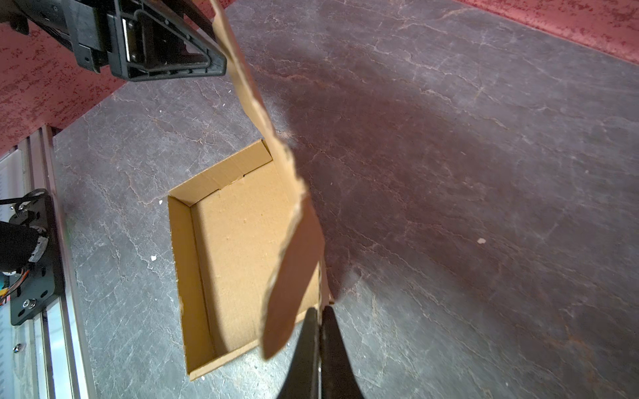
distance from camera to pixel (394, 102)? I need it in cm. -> 31.9
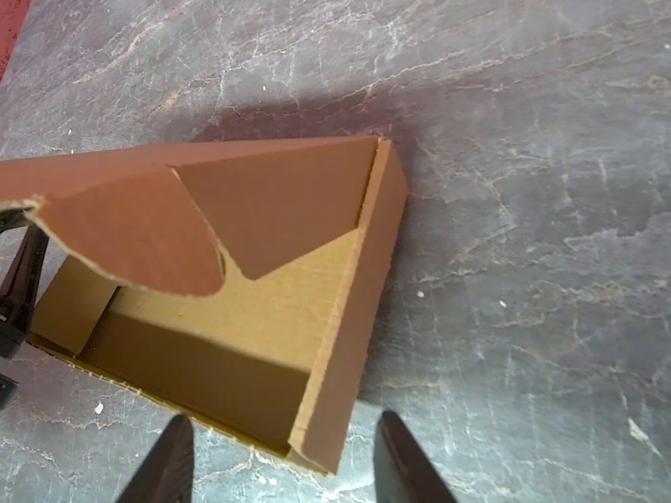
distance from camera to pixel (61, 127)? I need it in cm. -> 44.5
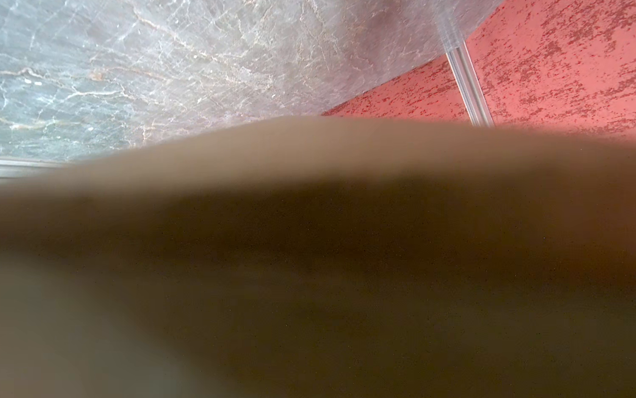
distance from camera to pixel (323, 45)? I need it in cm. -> 38.6
